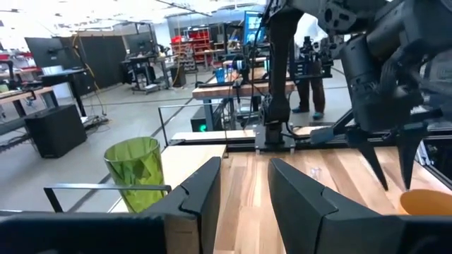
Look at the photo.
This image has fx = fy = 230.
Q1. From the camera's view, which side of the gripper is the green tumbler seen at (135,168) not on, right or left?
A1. right

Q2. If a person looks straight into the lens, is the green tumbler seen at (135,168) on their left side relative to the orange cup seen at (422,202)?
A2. no

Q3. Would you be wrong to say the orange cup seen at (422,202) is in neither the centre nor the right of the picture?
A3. yes

